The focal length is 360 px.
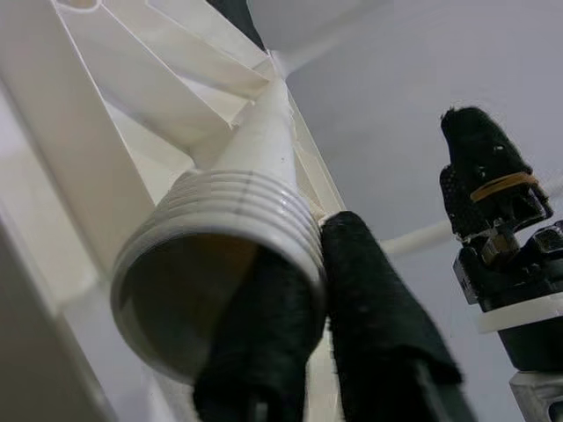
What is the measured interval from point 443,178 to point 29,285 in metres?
0.221

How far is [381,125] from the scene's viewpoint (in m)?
0.783

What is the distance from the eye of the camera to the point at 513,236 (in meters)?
0.193

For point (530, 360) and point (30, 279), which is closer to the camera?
point (30, 279)

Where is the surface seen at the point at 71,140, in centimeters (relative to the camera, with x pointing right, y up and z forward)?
(-8.4, 2.7, 13.6)

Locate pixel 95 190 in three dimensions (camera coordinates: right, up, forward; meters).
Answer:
(-0.075, 0.007, 0.138)

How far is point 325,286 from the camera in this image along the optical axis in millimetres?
70

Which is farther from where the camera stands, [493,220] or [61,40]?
[493,220]

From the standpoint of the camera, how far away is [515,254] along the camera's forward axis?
7.56 inches

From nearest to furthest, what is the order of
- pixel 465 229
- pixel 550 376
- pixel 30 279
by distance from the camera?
pixel 30 279
pixel 550 376
pixel 465 229

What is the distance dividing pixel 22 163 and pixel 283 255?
4.46 inches

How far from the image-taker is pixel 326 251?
3.01 inches

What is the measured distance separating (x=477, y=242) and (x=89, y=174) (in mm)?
203

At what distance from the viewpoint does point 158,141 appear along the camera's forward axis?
0.698 ft

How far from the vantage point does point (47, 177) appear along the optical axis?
0.132 meters

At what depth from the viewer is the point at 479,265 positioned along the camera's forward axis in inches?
8.14

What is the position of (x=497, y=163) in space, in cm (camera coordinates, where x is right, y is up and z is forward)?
(11.5, 2.5, 19.9)

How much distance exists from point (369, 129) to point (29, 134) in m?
0.726

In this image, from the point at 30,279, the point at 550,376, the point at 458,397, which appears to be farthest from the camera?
the point at 550,376

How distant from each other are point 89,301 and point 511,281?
201mm

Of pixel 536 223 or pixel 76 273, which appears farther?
pixel 536 223

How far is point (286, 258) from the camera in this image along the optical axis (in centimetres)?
6.6

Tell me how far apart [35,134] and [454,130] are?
0.703 ft
